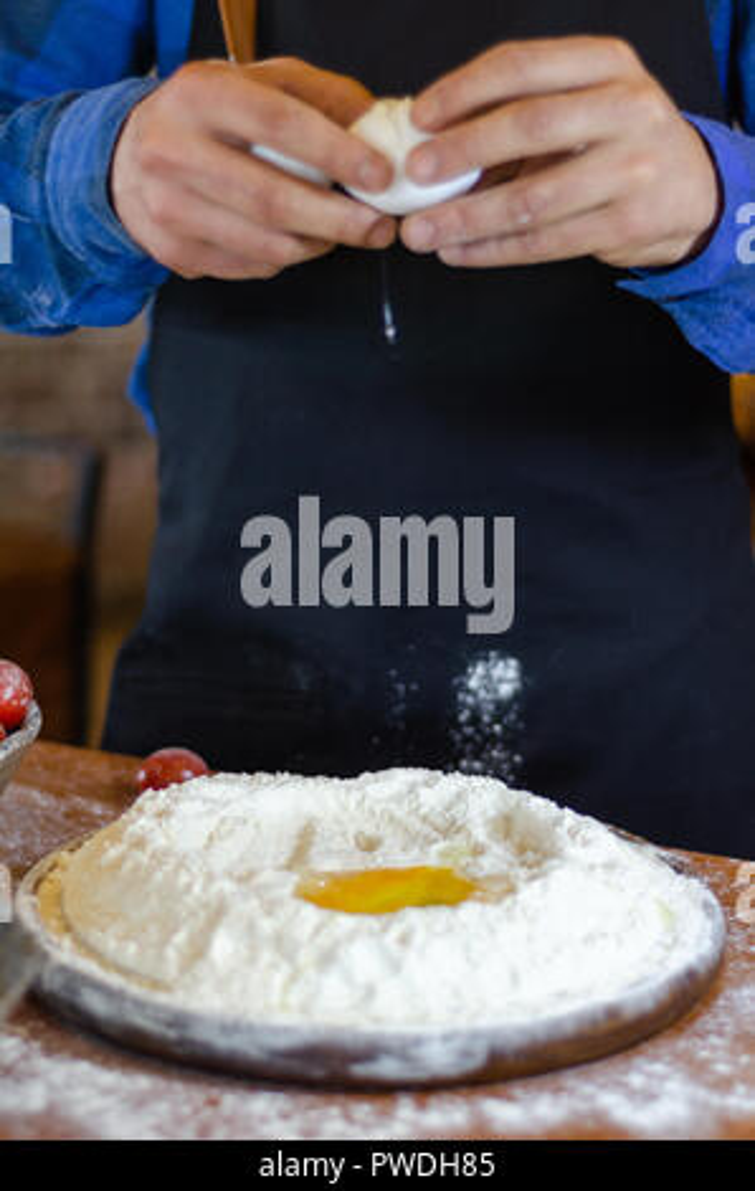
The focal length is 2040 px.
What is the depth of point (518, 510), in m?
1.18
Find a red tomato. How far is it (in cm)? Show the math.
Position in the image: (171, 769)
Endpoints: (138, 779), (203, 761)
Size in pixels = √((203 − 138)² + (779 − 761)²) = 67 px
True size ≈ 3.6 cm
Distance = focal length × true size / size in pixels = 2040 × 3.6 / 67 = 109.6 cm
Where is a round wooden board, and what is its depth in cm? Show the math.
Position in the image: (353, 1045)
Endpoints: (39, 994), (667, 1025)
Size in pixels = √((667 − 39)² + (1025 − 994)²) = 629 px
True size ≈ 23.4 cm
Distance = focal length × true size / size in pixels = 2040 × 23.4 / 629 = 75.9 cm
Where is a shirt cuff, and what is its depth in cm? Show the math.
Position in the image: (92, 186)
Endpoints: (89, 92), (105, 282)
Size in pixels = √((105 − 89)² + (282 − 92)²) = 191 px
True size ≈ 9.7 cm
Distance = focal length × true size / size in pixels = 2040 × 9.7 / 191 = 103.6 cm
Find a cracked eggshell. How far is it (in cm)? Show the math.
Position in the image: (396, 150)
Endpoints: (373, 105), (429, 206)
Size in pixels = √((429 − 373)² + (206 − 105)²) = 115 px
True size ≈ 5.1 cm
Distance = focal length × true size / size in pixels = 2040 × 5.1 / 115 = 90.5 cm
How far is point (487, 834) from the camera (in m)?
0.89
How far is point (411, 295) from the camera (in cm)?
119.7
